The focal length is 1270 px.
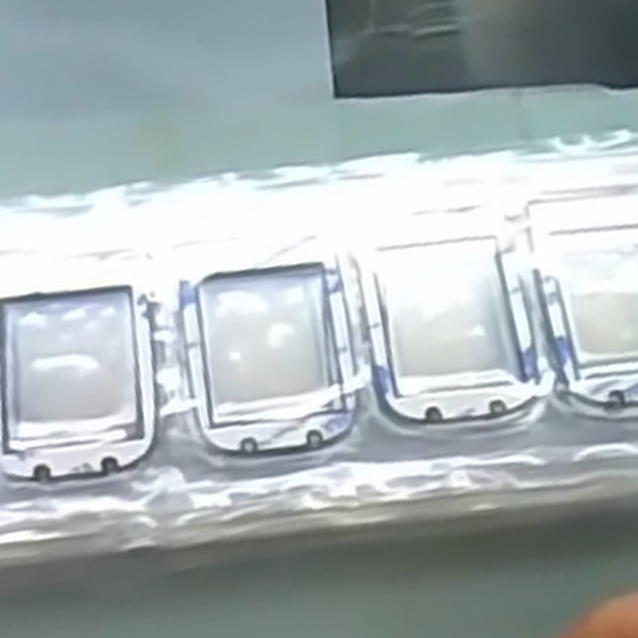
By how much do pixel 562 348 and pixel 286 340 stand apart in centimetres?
6.1

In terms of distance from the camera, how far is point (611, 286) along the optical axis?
0.955ft

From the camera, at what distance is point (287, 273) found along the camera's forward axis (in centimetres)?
29.0

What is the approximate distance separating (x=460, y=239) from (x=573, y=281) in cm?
2.7

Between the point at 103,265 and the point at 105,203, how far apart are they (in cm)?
1.7

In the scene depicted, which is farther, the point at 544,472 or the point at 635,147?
the point at 635,147

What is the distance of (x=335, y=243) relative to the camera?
29.2cm

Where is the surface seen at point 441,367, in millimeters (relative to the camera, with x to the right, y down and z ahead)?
(27, 11, 282)

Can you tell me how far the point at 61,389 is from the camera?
27.5 centimetres

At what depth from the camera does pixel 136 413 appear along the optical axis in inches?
10.75

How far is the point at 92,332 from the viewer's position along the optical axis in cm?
28.1

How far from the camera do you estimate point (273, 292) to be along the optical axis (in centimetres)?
28.7

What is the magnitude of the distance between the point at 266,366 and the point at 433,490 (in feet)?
0.148

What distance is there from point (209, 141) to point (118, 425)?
0.419 ft

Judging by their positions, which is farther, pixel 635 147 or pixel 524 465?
pixel 635 147

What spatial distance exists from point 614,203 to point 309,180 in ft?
0.234

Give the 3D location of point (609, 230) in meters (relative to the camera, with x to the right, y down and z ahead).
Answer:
(0.067, -0.020, 0.296)

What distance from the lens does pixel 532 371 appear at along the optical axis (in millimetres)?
282

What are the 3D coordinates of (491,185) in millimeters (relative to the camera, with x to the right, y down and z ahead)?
(40, -31, 298)

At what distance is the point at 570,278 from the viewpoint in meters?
0.291
